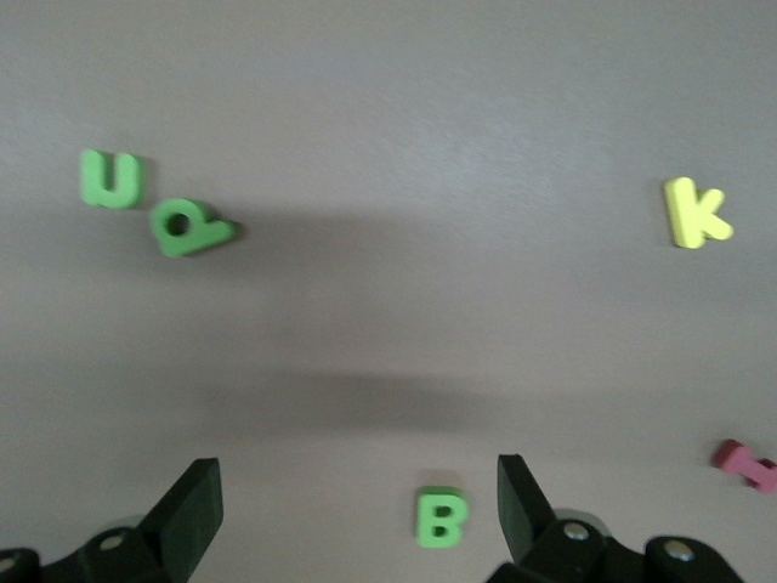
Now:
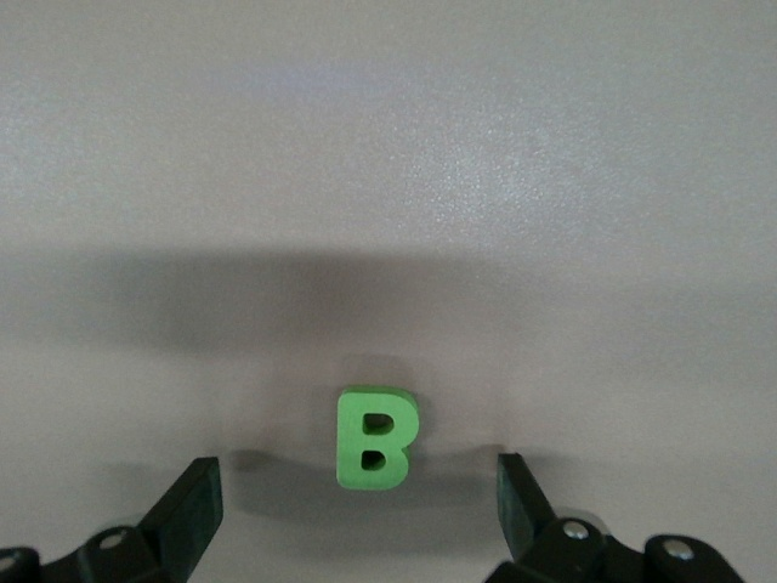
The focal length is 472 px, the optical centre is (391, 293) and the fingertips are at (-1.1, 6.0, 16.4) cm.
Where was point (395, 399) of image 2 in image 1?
[453, 497]
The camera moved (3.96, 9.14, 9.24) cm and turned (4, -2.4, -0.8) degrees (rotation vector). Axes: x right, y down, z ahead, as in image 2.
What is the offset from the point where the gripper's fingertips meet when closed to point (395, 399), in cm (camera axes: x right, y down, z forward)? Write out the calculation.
Match in image 1: (453, 497)
Lens distortion: small
Corrected for the turn = (453, 497) rotated by (-4, 2.4, 0.8) degrees = (472, 540)
Disparity in y = 540 - 399 = 141 px
Pixels from centre = 540 - 293 = 247 px
Depth = (focal length * move down - pixels from centre * move ahead) / disparity = (472 * 9.14 - 247 * 9.24) / 141 = (4314.08 - 2282.28) / 141 = 2031.8 / 141 = 14.4 cm
Right of the camera = (x - centre x) * depth / focal length = (395 - 391) * 14.4 / 472 = 0.1 cm
Down from the camera = (y - centre y) * depth / focal length = (399 - 293) * 14.4 / 472 = 3.2 cm
Offset = (right, down, depth) - fingertips = (0.1, 3.2, 14.4) - (-1.1, 6.0, 16.4) = (1.2, -2.8, -2.0) cm
Between the fingers? no
